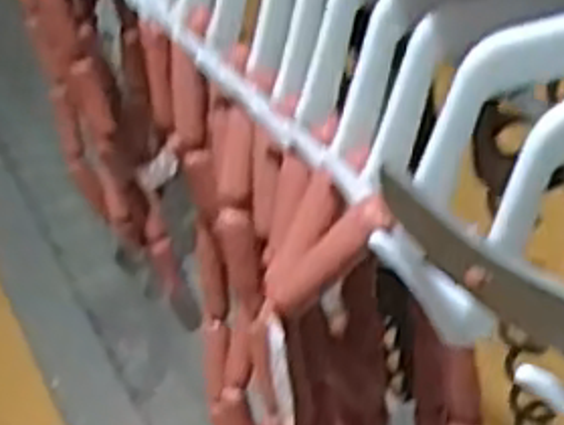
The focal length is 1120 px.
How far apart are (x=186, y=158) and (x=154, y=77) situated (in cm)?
7.1

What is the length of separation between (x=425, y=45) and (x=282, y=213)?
0.433 feet

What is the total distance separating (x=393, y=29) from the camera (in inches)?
24.25

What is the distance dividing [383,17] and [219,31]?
0.213 m

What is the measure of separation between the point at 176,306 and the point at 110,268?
0.329 ft

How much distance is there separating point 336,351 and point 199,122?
0.635 ft

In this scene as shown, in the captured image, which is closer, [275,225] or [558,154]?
[558,154]

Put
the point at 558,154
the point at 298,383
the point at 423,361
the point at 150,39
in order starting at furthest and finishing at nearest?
the point at 150,39, the point at 423,361, the point at 298,383, the point at 558,154

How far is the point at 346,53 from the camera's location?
2.204 ft

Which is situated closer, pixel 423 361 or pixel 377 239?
pixel 377 239

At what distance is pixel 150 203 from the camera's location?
133.3 cm

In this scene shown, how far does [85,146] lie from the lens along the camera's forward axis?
1346 millimetres

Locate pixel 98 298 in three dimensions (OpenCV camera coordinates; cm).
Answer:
(-23.3, 11.1, 146.3)

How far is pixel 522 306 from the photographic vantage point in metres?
0.455

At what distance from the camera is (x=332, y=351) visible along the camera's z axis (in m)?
0.749

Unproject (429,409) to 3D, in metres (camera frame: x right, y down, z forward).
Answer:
(0.103, 0.138, 0.776)

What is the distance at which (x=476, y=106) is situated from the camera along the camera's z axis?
21.67 inches

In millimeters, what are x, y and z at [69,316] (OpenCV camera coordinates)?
(-259, 129, 1409)

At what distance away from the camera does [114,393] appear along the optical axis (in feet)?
4.218

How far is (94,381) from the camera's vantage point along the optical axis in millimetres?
1306

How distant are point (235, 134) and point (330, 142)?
0.318 ft

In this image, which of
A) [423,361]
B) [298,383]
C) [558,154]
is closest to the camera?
[558,154]

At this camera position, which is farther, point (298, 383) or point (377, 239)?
point (298, 383)
